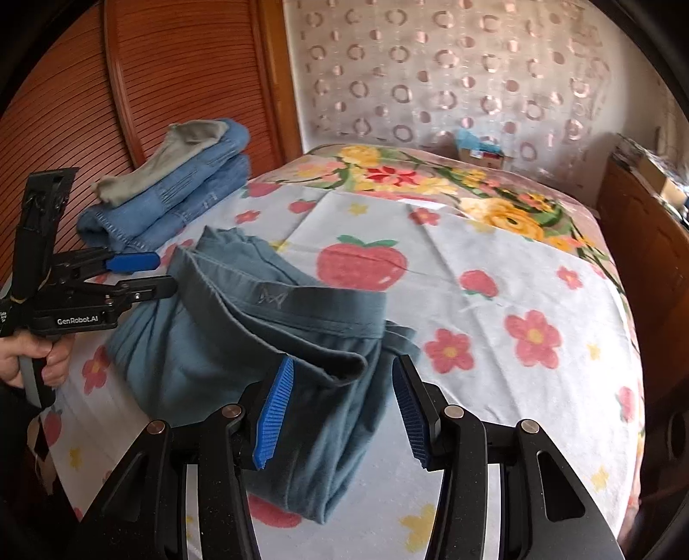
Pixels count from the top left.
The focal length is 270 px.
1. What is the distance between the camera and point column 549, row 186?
131.3 cm
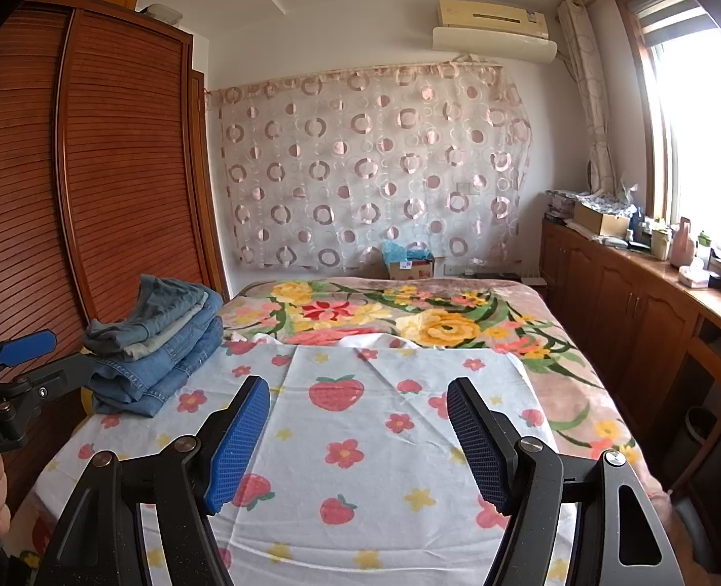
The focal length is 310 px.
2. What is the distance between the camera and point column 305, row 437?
33.5 cm
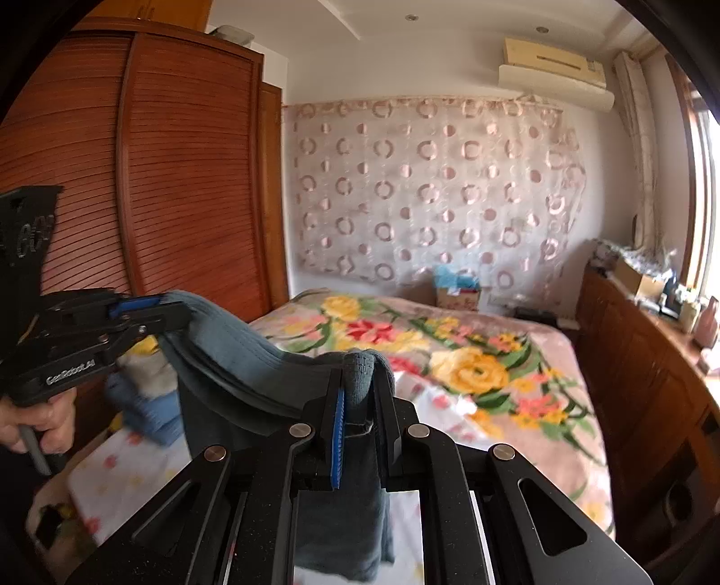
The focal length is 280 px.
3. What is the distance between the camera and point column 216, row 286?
107.8 cm
